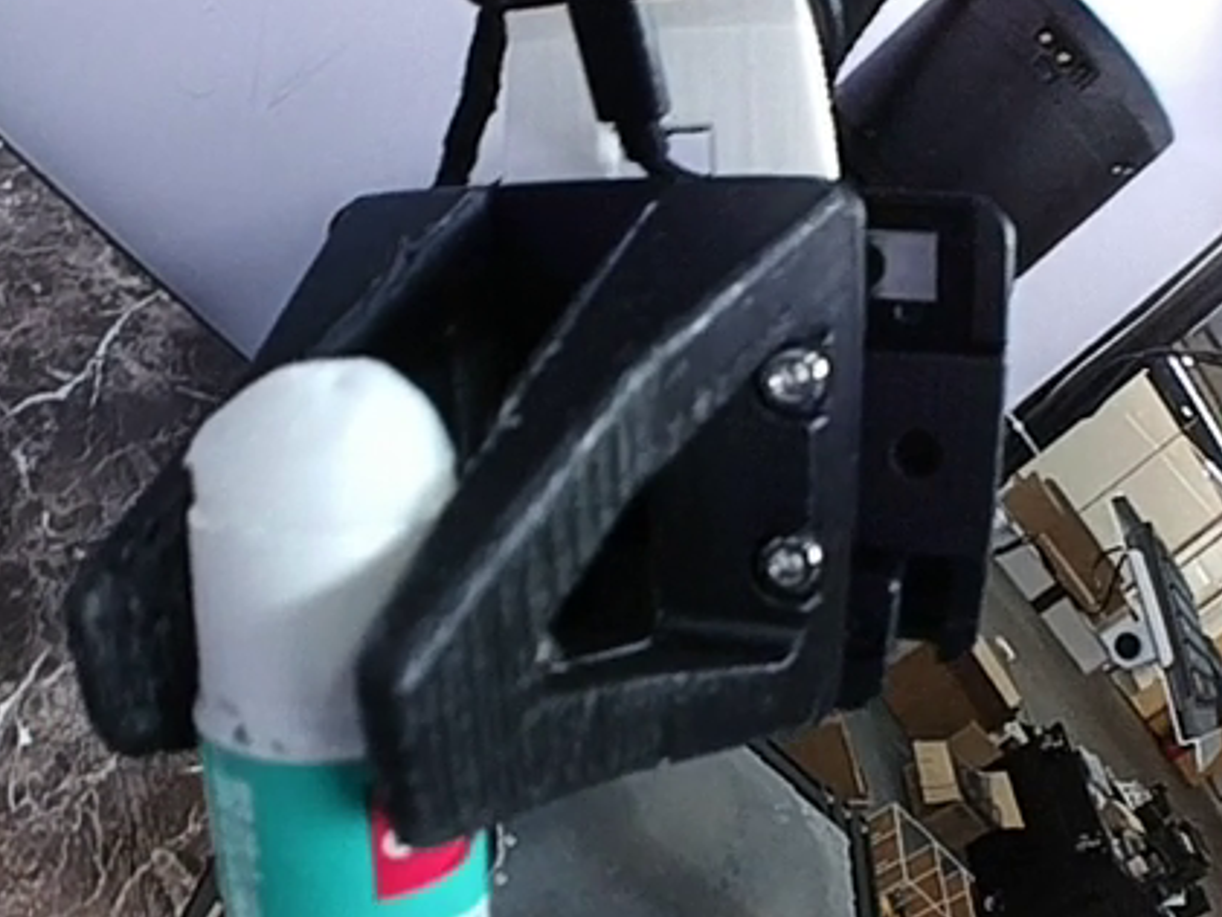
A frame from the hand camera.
- how big is the white cap at (323,468) lengthwise
Report lengths in cm.
- Approx. 2.9cm
